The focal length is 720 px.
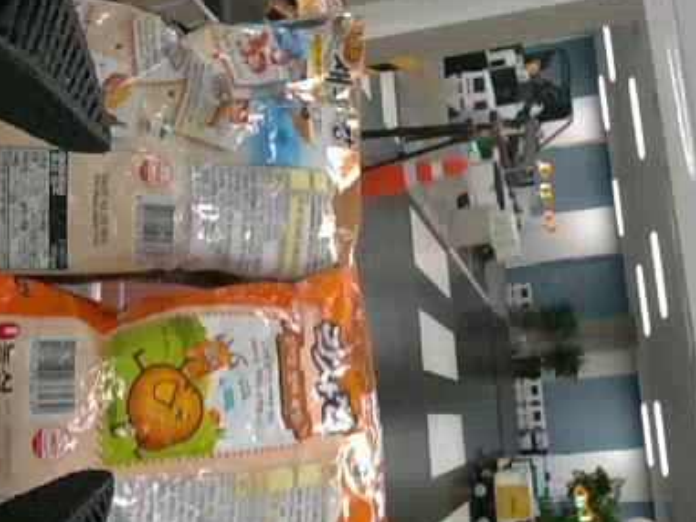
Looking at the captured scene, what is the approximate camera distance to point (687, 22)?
385 millimetres

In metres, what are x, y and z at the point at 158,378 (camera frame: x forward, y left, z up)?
(0.323, 0.084, -0.053)

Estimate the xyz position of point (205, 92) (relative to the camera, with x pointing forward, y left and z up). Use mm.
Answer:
(381, 73, 87)

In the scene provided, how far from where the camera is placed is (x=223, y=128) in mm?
381

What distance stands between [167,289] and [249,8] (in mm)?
927

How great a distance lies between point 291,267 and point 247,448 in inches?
4.21

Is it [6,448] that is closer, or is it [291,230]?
[6,448]

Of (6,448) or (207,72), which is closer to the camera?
(6,448)

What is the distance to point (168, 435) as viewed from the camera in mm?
320

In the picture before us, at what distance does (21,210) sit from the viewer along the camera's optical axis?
35.7cm

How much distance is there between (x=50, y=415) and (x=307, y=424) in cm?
11.9

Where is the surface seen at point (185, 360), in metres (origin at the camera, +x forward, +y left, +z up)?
(0.328, 0.073, -0.046)

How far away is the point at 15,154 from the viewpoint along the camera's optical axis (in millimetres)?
359

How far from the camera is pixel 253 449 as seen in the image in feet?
1.100

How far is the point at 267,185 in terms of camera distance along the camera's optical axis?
1.271 feet

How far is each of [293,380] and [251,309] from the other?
0.041m

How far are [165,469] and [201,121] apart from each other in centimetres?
17.6

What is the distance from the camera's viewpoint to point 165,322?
333 mm

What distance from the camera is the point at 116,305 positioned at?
37.5 centimetres

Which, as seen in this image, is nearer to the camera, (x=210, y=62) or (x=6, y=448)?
(x=6, y=448)

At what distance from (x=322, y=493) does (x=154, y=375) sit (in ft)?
0.333
